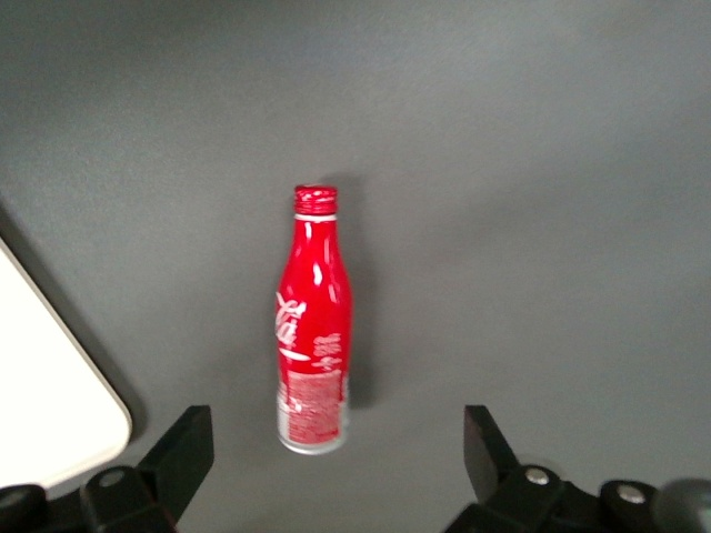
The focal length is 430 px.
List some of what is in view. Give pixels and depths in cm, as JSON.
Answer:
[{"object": "bottle", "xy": [312, 322], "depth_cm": 27.0}, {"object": "tray", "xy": [50, 389], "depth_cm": 32.1}]

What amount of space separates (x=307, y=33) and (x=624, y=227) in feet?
0.867

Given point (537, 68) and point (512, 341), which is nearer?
point (537, 68)

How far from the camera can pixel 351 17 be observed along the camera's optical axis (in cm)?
27.4

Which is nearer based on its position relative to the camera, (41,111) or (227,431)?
(41,111)

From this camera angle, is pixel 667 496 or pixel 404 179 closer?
pixel 667 496

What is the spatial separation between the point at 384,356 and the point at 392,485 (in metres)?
0.121

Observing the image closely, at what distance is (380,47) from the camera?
0.279m

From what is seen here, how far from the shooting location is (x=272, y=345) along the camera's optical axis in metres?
0.329

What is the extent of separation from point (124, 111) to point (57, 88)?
4.4 cm

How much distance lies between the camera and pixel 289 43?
0.906 feet

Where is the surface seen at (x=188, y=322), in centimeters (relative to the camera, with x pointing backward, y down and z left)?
(-32.1, 4.2, 12.9)

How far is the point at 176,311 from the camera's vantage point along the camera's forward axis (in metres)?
0.318

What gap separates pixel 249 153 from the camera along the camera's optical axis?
0.292 m

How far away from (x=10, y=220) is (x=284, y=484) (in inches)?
11.38

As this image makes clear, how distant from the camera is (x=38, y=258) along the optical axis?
30.4cm

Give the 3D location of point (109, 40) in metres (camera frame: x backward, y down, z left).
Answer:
(-0.271, -0.145, 0.161)

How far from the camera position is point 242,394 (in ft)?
1.107
